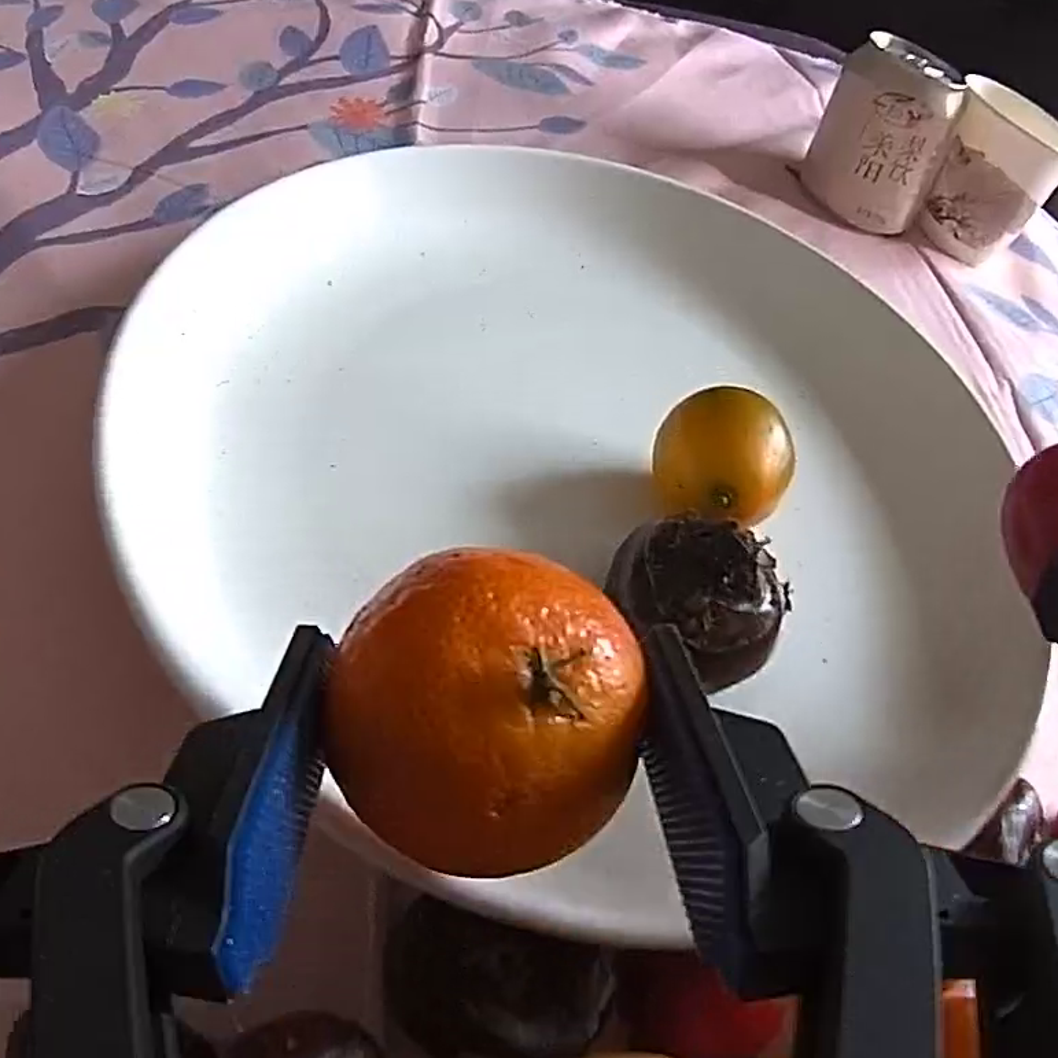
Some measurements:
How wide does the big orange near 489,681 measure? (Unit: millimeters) 40 mm
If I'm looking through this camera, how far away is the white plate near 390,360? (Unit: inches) 9 in
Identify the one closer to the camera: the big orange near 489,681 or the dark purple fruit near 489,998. the big orange
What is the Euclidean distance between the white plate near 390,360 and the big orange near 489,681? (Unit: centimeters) 16 cm
